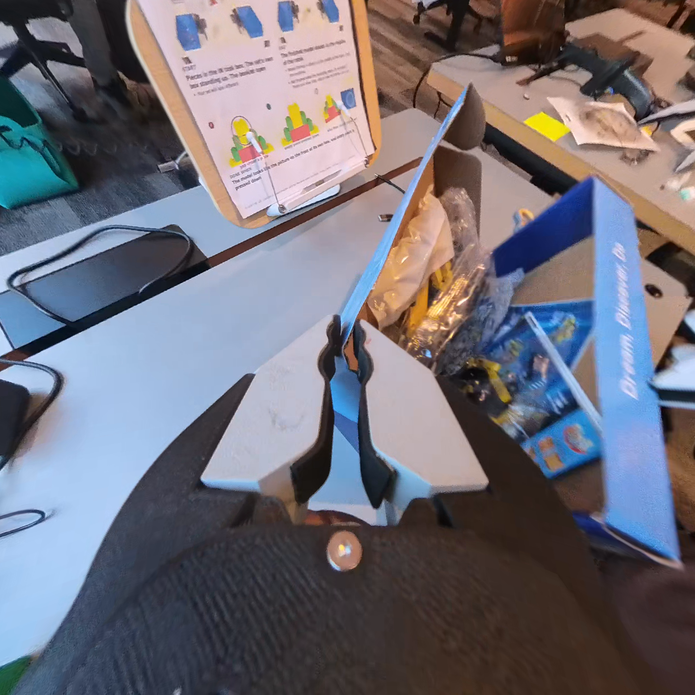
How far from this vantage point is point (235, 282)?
443mm

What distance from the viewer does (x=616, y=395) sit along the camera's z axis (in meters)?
0.178

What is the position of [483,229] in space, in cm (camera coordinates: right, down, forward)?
(26.9, -23.3, 57.8)

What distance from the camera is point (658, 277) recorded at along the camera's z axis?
582mm

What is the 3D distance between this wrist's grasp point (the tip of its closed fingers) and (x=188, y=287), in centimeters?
36.7

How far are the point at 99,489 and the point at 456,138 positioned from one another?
1.546ft

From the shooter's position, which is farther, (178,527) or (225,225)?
(225,225)

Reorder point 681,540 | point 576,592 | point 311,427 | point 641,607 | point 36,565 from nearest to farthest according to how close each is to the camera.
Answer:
1. point 576,592
2. point 311,427
3. point 36,565
4. point 641,607
5. point 681,540

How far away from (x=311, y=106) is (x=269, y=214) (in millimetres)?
162

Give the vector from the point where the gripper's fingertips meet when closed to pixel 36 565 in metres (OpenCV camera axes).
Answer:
(-0.287, 0.216, 0.117)

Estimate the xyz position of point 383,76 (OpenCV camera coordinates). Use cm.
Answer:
(28.3, -210.9, 226.6)

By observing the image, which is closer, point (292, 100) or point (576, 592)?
point (576, 592)

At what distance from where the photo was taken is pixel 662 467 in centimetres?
16.8

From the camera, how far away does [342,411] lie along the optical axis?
6.86 inches

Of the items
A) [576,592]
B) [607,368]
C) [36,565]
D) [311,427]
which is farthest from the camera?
[36,565]

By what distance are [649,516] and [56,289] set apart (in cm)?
62.8

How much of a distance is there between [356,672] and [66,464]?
410mm

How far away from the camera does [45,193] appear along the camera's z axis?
1265 millimetres

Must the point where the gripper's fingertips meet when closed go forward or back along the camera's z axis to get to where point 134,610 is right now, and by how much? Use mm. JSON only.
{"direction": "back", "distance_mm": 109}

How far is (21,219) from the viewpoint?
4.065 ft

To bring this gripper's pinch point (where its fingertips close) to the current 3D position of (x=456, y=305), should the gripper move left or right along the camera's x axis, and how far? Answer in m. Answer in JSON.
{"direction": "right", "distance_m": 0.086}

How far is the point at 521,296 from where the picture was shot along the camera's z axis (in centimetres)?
32.4

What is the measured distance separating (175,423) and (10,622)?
0.638 feet

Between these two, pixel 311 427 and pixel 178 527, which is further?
pixel 311 427

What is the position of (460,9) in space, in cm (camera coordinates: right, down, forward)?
(93.8, -279.6, 241.0)

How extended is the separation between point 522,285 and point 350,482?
0.990ft

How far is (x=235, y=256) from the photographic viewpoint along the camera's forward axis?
0.467 m
